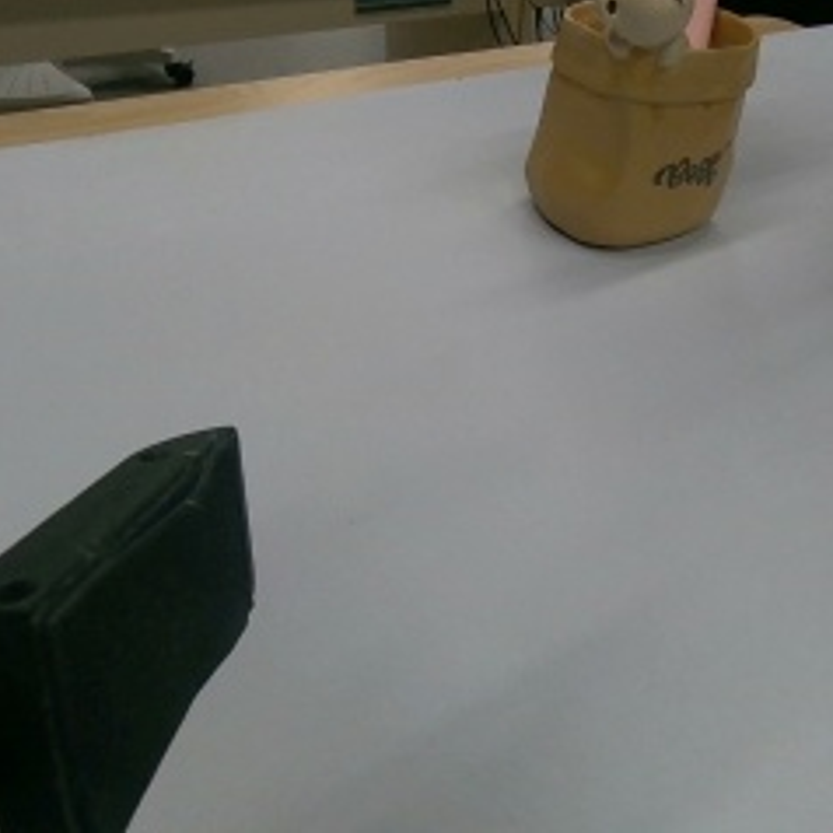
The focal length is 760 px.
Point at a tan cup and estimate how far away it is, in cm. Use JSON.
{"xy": [631, 145], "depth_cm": 28.0}
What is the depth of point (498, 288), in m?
0.282
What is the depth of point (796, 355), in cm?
26.6
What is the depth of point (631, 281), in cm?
29.4
